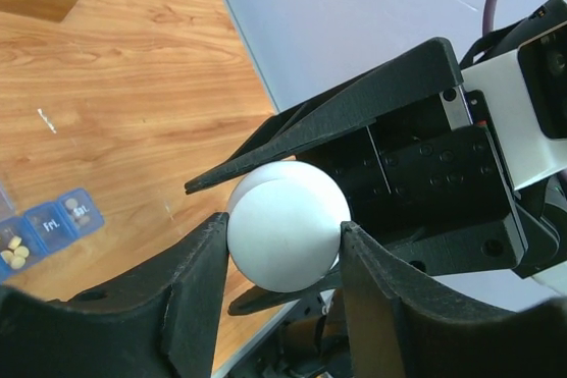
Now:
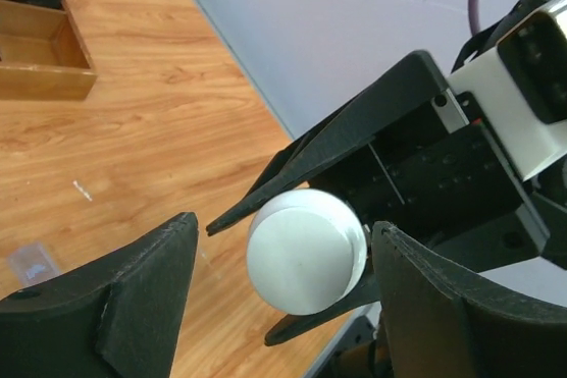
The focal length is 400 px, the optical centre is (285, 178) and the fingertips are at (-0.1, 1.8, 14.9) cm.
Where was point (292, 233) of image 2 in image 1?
[281, 207]
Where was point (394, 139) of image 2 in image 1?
[390, 125]
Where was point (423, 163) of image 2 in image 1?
[419, 155]
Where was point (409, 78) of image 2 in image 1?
[424, 66]
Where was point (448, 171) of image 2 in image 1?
[442, 168]
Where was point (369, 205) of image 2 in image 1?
[355, 188]
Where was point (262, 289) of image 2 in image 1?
[241, 262]
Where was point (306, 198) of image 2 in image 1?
[298, 171]
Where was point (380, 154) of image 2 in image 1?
[375, 138]
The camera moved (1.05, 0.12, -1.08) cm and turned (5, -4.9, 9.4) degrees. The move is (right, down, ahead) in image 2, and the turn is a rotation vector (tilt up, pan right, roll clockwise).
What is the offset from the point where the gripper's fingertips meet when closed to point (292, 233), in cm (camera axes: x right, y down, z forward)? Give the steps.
In image 1: (281, 207)
Lens distortion: small
With the camera's turn undone = (281, 207) rotated by (-5, 4.9, -9.4) degrees = (323, 240)
Parallax in x = 323 - 292 = 31 px
Pixels from centre = 323 - 285 = 38 px
Depth = (focal length · move right - pixels from centre · move ahead) / parallax = (400 · 1.05 - 38 · (-1.08)) / 31 = (420 - (-41.04)) / 31 = 461.04 / 31 = 14.9 cm
Right of the camera = (x - centre x) · depth / focal length = (292 - 285) · 14.9 / 400 = 0.3 cm
Down from the camera = (y - centre y) · depth / focal length = (233 - 178) · 14.9 / 400 = 2.0 cm
From the fingertips = (right, down, depth) - fingertips = (0.3, 2.0, 14.9) - (-0.1, 1.8, 14.9) = (0.4, 0.2, 0.0) cm
Would the fingertips close on that exact spot? yes
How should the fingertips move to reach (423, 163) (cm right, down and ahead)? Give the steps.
In image 1: (419, 155)
Lens distortion: small
With the camera's turn undone = (419, 155) rotated by (-5, 4.9, -9.4) degrees = (455, 165)
Parallax in x = 455 - 423 = 32 px
Pixels from centre = 455 - 285 = 170 px
Depth = (focal length · move right - pixels from centre · move ahead) / parallax = (400 · 1.05 - 170 · (-1.08)) / 32 = (420 - (-183.6)) / 32 = 603.6 / 32 = 18.9 cm
Right of the camera = (x - centre x) · depth / focal length = (423 - 285) · 18.9 / 400 = 6.5 cm
Down from the camera = (y - centre y) · depth / focal length = (163 - 178) · 18.9 / 400 = -0.7 cm
From the fingertips = (right, down, depth) - fingertips = (6.5, -0.7, 18.9) - (-0.1, 1.8, 14.9) = (6.6, -2.5, 4.0) cm
Would the fingertips close on that exact spot? no
